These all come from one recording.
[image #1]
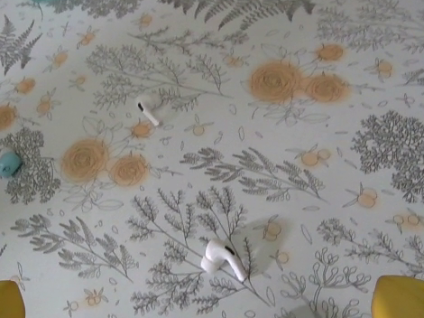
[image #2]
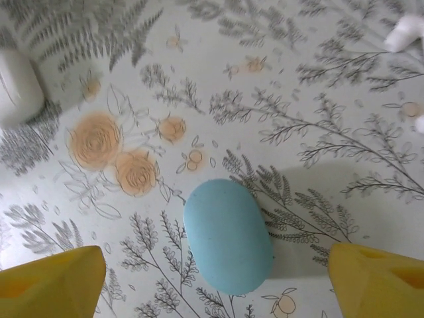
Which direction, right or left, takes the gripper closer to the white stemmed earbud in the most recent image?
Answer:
Right
